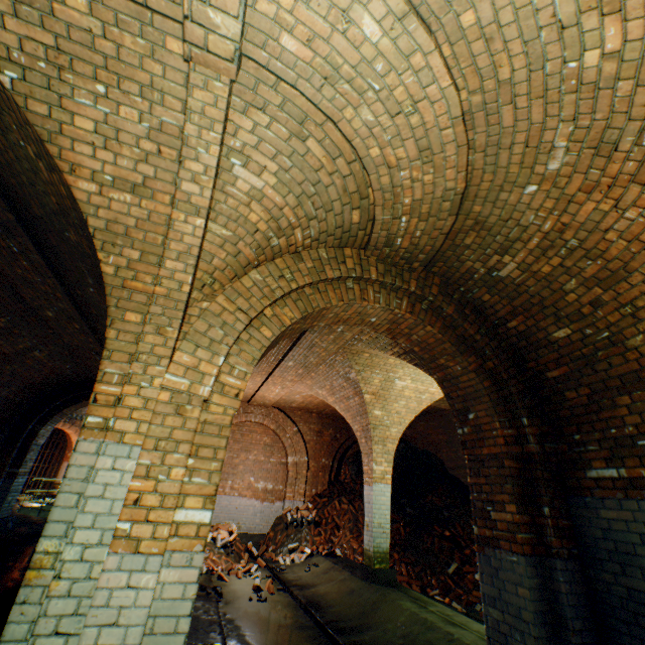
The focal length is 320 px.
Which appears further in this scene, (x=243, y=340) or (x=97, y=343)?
(x=97, y=343)

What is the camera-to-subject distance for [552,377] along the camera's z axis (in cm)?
394

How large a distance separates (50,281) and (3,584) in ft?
19.3

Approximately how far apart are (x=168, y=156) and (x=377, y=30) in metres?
1.85

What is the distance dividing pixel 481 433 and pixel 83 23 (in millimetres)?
5443

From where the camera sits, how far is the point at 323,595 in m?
6.70

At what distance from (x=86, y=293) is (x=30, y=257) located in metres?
1.02

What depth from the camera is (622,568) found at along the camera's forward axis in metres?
3.10

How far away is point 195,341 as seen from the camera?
2.90m

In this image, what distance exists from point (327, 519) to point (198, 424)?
9880 millimetres

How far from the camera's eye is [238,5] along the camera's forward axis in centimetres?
192

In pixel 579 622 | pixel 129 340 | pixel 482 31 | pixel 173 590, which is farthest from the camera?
pixel 579 622

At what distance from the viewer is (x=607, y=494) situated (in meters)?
3.32

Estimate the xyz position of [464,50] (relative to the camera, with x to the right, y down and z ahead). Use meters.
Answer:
(0.97, -1.86, 2.20)

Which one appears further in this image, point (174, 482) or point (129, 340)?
point (129, 340)

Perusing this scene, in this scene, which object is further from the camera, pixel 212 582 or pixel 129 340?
pixel 212 582

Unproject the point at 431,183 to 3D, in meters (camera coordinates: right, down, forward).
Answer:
(1.03, -1.31, 3.05)

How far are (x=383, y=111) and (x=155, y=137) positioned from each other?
1.87m

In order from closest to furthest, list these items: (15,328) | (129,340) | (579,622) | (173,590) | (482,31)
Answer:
(482,31), (173,590), (129,340), (579,622), (15,328)

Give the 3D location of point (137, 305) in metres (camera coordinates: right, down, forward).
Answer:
(-1.69, -0.15, 2.95)

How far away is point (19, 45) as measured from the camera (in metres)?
2.28

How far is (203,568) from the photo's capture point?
7.71 metres

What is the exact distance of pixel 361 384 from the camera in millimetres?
7648
